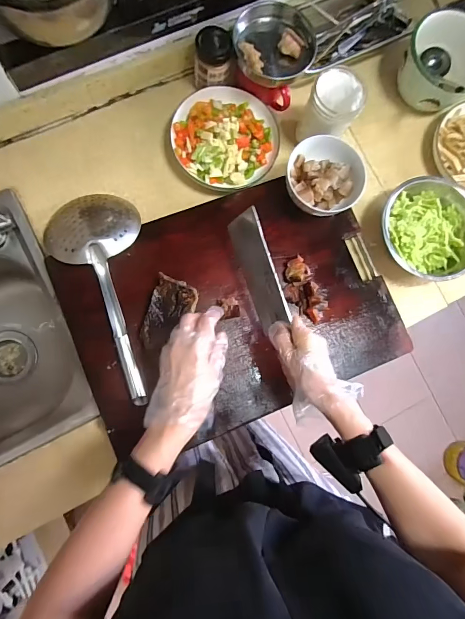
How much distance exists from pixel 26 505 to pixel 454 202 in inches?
33.07

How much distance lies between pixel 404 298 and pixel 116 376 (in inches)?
19.56

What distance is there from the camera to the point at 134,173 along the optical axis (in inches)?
24.55

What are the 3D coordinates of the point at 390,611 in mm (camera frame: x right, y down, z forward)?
(99, 189, 221)

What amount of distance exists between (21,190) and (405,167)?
0.669 metres

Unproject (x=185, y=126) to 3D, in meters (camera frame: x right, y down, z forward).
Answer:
(-0.079, -0.302, 0.600)

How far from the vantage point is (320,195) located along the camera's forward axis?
567 millimetres

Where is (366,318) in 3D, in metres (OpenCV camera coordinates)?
(0.215, 0.016, 0.583)

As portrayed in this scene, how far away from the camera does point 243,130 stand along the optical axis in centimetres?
60.1

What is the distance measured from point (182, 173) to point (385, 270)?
396 mm

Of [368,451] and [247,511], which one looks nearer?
[247,511]

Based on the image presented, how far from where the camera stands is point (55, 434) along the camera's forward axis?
1.743 feet

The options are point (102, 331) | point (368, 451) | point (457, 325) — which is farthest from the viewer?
point (457, 325)

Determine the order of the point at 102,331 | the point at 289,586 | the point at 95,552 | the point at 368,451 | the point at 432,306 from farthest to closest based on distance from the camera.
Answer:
the point at 432,306 → the point at 102,331 → the point at 368,451 → the point at 95,552 → the point at 289,586

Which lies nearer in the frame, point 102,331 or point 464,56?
point 102,331

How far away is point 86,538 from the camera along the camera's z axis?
1.070 feet

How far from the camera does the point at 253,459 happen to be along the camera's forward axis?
0.655 metres

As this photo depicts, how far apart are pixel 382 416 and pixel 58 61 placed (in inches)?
59.07

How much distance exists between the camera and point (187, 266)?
1.920 feet

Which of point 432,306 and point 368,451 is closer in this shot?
point 368,451

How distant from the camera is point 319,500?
1.604ft

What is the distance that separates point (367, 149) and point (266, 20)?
26.6 cm

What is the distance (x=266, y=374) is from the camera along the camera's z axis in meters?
0.555
